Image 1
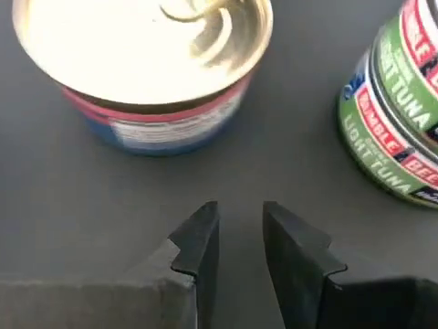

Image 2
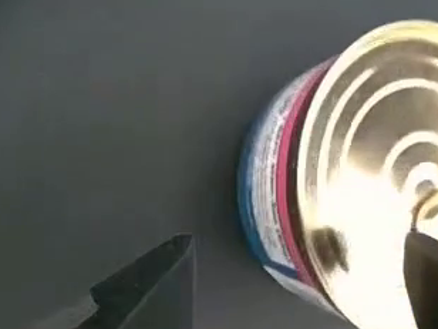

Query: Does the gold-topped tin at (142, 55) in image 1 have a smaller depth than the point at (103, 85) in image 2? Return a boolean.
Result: true
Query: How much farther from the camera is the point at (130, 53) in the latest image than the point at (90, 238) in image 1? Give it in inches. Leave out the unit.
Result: 0.9
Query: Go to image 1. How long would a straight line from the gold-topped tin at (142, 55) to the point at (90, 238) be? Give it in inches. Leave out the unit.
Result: 2.8
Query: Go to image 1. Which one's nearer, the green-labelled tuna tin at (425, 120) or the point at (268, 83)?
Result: green-labelled tuna tin at (425, 120)
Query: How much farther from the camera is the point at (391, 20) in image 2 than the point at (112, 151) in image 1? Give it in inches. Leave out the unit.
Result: 1.7
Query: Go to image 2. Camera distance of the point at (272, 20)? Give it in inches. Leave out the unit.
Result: 5.9
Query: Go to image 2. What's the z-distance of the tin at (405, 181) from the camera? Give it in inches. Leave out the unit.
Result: 4.5
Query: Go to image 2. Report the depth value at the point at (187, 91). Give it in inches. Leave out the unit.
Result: 5.5
